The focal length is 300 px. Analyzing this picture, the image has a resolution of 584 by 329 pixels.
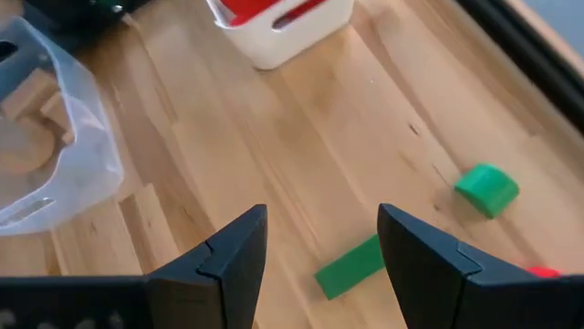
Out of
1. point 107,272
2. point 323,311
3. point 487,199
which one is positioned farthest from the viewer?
point 107,272

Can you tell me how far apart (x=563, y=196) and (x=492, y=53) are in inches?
5.46

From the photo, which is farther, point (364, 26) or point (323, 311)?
point (364, 26)

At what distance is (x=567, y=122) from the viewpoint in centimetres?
25.0

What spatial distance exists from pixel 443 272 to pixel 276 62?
28.0 cm

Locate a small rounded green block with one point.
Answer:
(486, 190)

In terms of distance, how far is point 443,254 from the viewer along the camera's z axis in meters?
0.068

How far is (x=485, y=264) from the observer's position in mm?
64

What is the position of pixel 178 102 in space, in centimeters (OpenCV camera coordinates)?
(-13.5, -6.9, 33.2)

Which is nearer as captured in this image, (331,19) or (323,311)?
(323,311)

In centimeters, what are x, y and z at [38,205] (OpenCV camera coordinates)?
(-23.6, 3.7, 26.6)

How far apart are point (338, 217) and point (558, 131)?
20.1cm

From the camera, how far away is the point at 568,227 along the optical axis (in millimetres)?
234

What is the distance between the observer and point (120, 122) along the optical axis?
0.342m

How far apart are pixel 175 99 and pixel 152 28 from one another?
0.350ft

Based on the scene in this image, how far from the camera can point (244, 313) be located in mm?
77

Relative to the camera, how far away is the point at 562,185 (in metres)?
0.241

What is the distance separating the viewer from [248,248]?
7.8 centimetres
